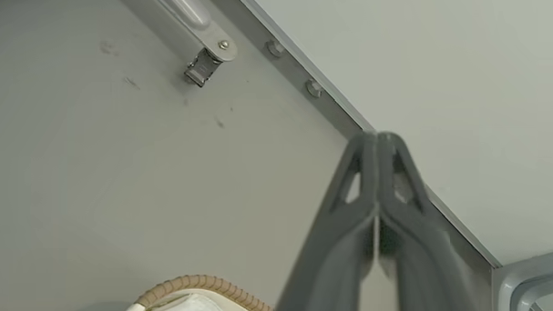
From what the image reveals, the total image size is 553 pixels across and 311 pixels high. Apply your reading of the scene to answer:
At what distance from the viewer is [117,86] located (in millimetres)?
603

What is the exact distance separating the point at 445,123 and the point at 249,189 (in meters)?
0.339

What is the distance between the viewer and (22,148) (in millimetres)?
510

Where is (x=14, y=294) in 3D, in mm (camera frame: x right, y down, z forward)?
(-236, 126, 461)

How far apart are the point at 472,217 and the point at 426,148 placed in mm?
193

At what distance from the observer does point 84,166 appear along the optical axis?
0.542 meters

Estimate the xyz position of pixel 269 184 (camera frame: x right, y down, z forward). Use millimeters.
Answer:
(-7, 42, 695)

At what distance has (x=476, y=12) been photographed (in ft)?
1.875

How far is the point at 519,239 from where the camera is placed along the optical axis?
82.8cm

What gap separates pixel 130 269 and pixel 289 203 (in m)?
0.253

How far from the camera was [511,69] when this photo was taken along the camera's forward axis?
0.605 m

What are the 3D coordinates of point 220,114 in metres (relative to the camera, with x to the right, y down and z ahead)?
(-0.080, -0.064, 0.687)

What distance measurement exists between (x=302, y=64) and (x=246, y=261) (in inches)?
13.05

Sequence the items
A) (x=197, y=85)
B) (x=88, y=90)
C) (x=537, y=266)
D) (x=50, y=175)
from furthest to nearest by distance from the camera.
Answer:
(x=537, y=266) → (x=197, y=85) → (x=88, y=90) → (x=50, y=175)

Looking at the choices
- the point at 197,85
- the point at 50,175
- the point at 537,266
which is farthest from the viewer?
the point at 537,266

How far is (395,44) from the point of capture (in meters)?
0.654

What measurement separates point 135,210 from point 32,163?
0.378ft

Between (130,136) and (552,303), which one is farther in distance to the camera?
(552,303)

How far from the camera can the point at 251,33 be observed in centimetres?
80.0

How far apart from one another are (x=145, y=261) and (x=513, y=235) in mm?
673

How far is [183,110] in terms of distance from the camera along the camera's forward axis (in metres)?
0.649

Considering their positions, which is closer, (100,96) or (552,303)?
(100,96)

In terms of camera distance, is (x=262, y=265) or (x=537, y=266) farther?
(x=537, y=266)
